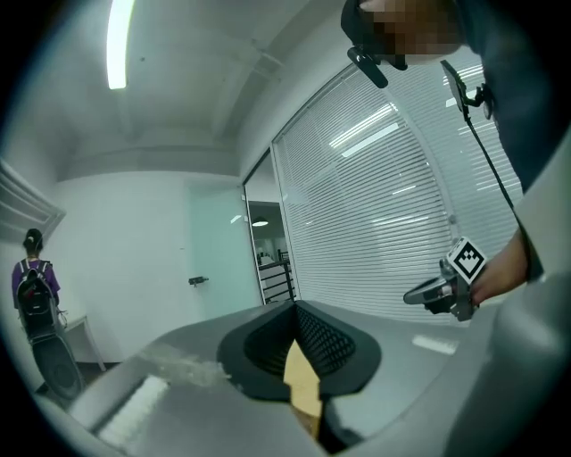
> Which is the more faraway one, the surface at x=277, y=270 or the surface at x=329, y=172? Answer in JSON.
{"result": "surface at x=277, y=270"}
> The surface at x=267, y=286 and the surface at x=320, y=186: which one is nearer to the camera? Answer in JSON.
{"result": "surface at x=320, y=186"}
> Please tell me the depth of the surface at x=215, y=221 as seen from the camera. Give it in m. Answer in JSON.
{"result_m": 1.68}
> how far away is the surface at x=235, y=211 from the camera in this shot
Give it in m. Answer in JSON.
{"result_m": 1.88}
